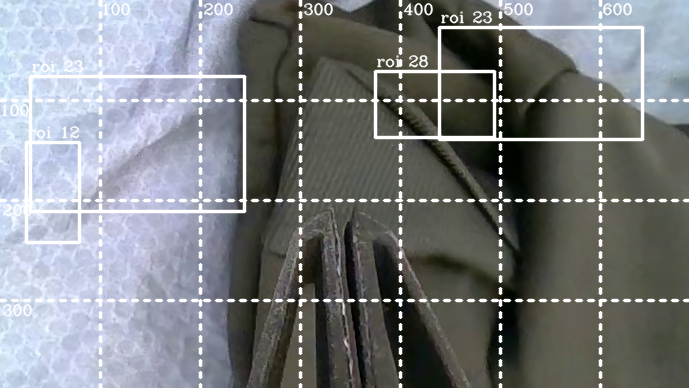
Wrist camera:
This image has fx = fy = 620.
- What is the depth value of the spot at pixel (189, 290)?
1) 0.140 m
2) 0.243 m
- 2
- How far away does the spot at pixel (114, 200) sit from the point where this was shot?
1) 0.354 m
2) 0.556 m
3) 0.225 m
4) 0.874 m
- 3
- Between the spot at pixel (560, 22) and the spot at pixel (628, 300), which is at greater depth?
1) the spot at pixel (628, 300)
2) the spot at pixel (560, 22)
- 2
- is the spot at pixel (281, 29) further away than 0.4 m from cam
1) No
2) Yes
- 1
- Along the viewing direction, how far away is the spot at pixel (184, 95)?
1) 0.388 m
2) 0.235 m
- 2
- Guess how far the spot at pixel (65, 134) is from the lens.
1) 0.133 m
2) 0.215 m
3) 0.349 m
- 2
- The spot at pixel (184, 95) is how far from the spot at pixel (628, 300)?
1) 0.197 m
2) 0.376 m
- 1
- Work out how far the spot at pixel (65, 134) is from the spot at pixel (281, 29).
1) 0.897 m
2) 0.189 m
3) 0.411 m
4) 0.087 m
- 4
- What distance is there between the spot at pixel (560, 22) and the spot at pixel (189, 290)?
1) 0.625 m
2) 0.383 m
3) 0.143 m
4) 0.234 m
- 4
